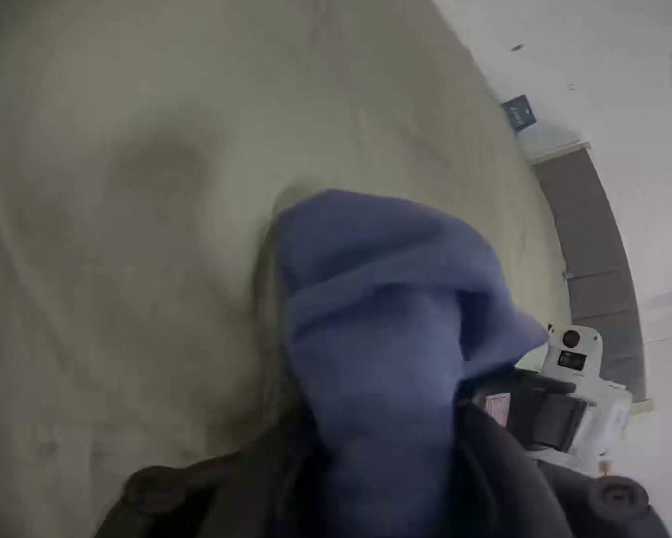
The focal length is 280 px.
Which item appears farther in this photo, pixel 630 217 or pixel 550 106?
pixel 630 217

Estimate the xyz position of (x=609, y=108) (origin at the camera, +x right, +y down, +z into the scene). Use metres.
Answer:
(1.174, -0.745, 0.691)

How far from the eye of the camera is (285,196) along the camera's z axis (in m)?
0.111

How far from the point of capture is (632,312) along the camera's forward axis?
0.572m

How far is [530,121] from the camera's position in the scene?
93.3cm

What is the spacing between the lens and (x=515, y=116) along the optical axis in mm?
936

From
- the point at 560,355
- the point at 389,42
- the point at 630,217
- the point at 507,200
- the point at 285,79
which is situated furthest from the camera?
the point at 630,217

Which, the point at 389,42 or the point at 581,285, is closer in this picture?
the point at 389,42

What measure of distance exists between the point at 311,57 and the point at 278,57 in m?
0.027

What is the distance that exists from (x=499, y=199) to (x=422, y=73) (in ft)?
0.703

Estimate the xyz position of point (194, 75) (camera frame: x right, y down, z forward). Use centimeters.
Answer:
(-6.0, -7.5, 8.7)

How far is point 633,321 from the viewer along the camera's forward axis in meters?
0.559

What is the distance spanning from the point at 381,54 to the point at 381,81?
0.044 meters

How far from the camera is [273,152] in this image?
0.110 meters

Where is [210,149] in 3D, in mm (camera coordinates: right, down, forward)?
(-47, -42, 91)

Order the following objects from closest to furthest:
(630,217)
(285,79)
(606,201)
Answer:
(285,79) < (606,201) < (630,217)

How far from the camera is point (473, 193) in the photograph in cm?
27.2

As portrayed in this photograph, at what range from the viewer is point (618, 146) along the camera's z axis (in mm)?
830

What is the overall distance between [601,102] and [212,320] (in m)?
1.510

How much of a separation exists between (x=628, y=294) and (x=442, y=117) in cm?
98.3

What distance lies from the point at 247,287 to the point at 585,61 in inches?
52.78

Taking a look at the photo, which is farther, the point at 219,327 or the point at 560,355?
the point at 560,355

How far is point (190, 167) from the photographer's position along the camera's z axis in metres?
0.085
